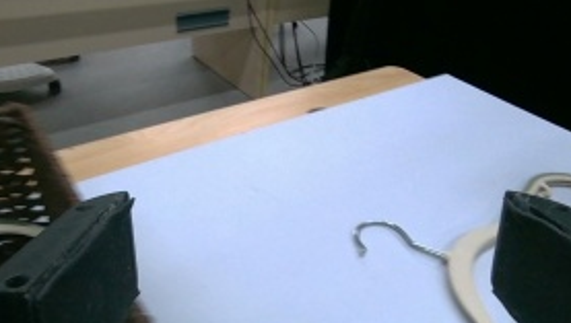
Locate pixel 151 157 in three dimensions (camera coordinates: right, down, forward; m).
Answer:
(-0.153, -0.004, 0.505)

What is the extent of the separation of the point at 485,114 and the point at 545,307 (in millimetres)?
606

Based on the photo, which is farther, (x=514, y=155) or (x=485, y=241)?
(x=514, y=155)

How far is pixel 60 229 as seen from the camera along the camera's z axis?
0.255 feet

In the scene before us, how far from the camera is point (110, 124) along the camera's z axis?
5.415 ft

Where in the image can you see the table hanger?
[473,282]

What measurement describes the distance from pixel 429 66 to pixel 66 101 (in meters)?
1.359

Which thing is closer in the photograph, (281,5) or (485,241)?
(485,241)

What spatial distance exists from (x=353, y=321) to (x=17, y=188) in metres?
0.269

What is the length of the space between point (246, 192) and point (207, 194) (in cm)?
3.8

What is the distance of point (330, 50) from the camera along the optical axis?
1669 millimetres

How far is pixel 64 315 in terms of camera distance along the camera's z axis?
66 mm

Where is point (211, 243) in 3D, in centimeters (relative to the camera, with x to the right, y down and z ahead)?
(-6.3, 7.0, 37.6)

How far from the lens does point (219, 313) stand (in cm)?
31.7

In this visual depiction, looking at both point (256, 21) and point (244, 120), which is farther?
point (256, 21)

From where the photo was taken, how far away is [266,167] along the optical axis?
0.476 meters

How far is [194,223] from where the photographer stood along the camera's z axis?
39.4 centimetres

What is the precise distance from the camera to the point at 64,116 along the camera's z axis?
167.1 centimetres
